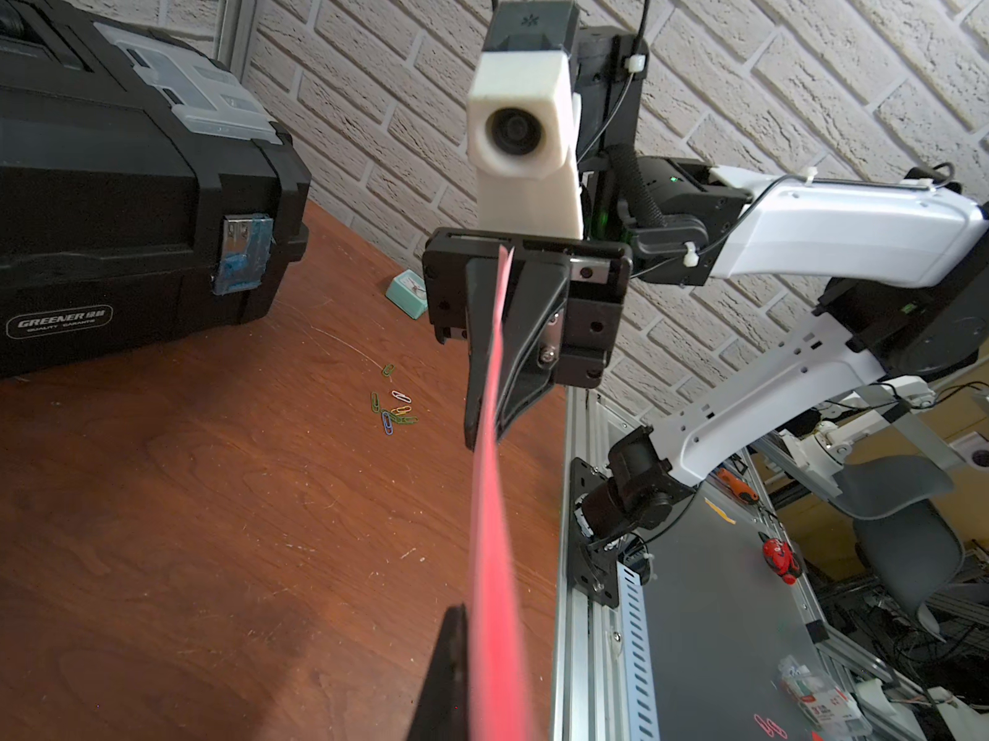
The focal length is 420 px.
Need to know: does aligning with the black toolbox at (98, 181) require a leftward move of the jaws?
yes
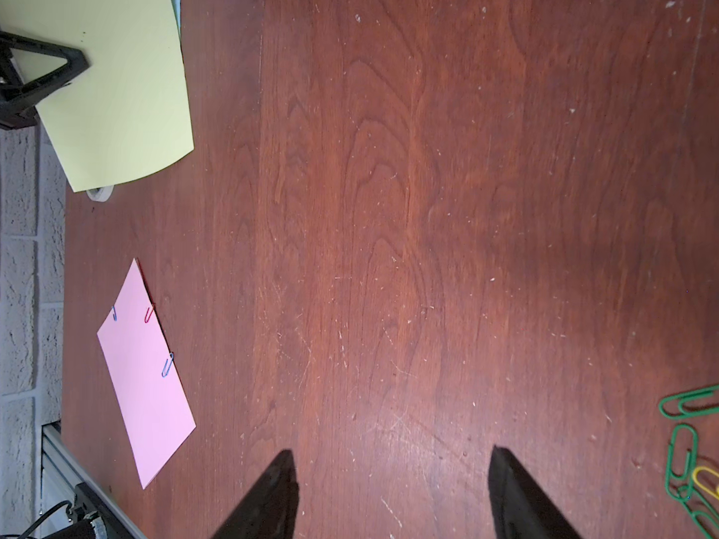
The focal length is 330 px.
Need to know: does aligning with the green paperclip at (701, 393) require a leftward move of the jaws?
no
